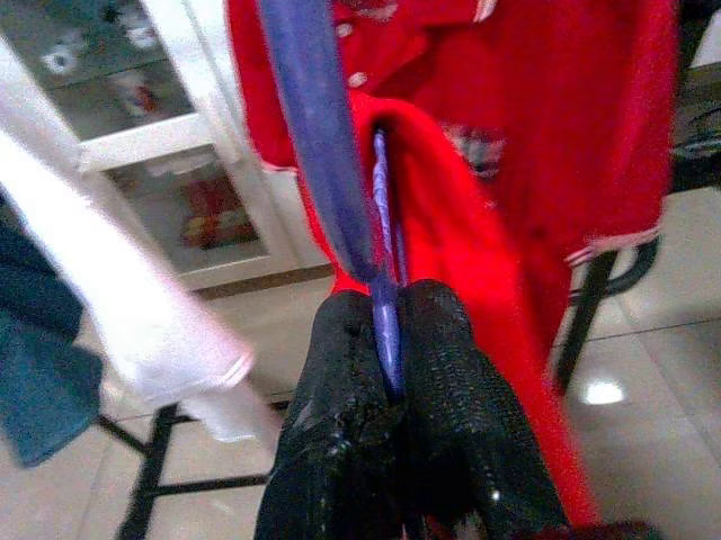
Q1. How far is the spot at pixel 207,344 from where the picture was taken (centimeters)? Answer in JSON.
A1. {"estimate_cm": 35.8}

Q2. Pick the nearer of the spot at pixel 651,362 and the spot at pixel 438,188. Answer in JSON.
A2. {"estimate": "spot at pixel 438,188"}

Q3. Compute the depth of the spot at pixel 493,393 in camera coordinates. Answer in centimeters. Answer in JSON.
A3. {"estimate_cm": 6.2}

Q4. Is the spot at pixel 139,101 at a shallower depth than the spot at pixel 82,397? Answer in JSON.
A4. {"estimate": false}

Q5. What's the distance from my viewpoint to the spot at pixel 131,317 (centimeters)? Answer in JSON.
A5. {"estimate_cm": 34.6}

